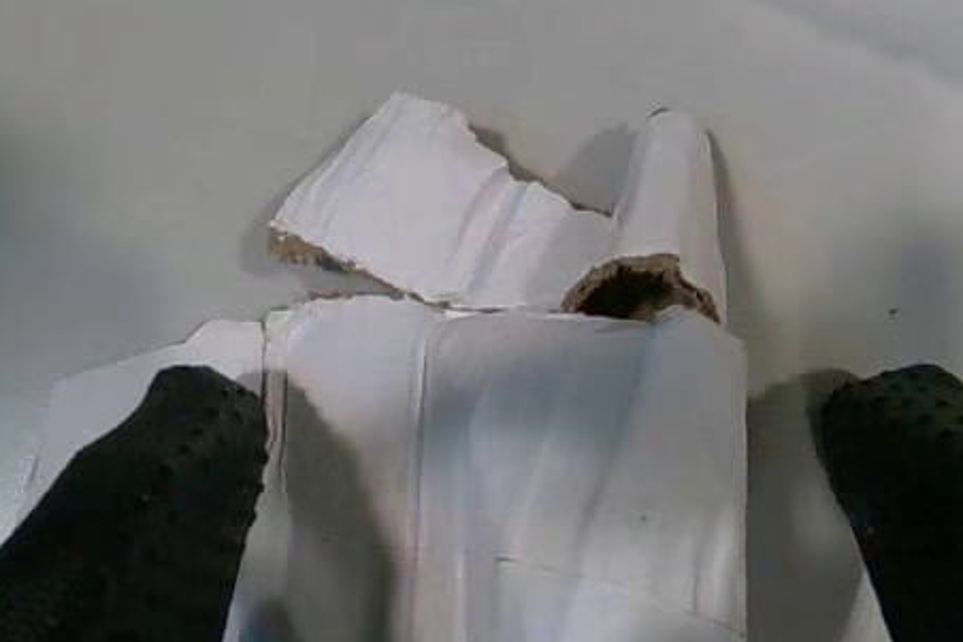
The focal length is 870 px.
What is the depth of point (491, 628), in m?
0.08
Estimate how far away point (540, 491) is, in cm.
8.0
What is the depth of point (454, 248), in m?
0.10
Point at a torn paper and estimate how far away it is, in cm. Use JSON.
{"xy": [414, 205], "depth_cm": 10.4}
